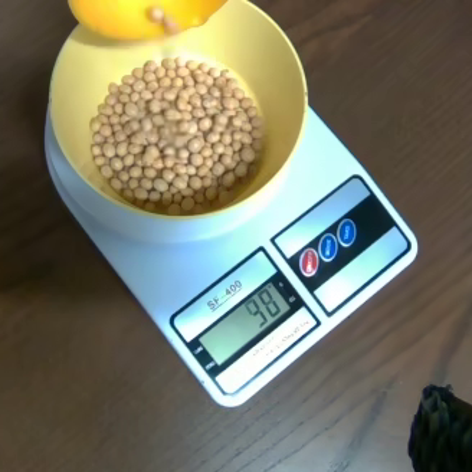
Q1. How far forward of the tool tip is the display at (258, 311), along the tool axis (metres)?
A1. Around 0.153m to go.

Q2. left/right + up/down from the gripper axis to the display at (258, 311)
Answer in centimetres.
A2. The gripper should go 3.8cm to the right and 7.0cm down.

